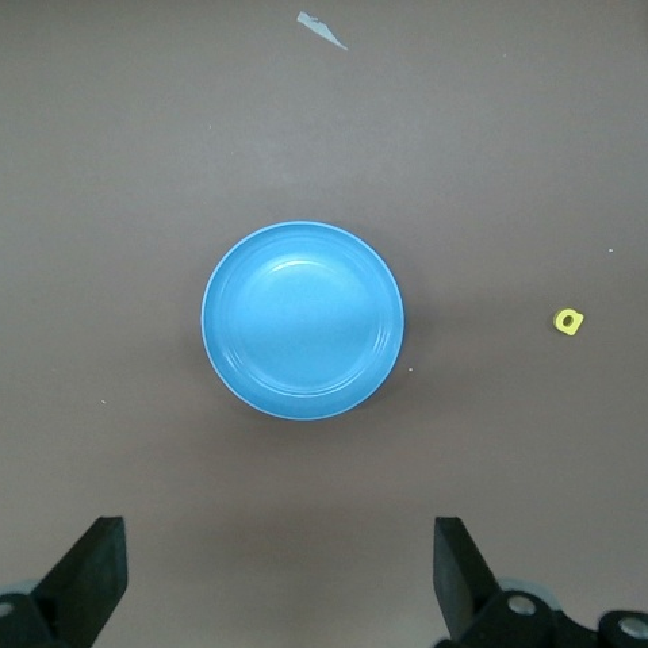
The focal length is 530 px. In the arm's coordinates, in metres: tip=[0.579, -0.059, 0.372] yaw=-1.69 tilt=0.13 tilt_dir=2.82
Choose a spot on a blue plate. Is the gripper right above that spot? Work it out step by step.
Blue plate: at (302, 307)
Going straight down, the gripper lands at: (313, 312)
Error right in the image ≈ -0.011 m
Error up in the image ≈ 0.005 m
Image right, in the arm's axes = (cos(yaw), sin(yaw)) = (cos(-1.69), sin(-1.69)) = (-0.119, -0.993)
Image up, in the arm's axes = (-sin(yaw), cos(yaw)) = (0.993, -0.119)
Move = error right × image right + error up × image up = -0.011 × (-0.119, -0.993) + 0.005 × (0.993, -0.119) = (0.006, 0.010) m
Goal = tip + move = (0.579, -0.059) + (0.006, 0.010) = (0.585, -0.049) m
Distance to move = √(0.006² + 0.010²) = 0.012 m
Lined up (within 0.02 m)? 0.012 < 0.02, so yes
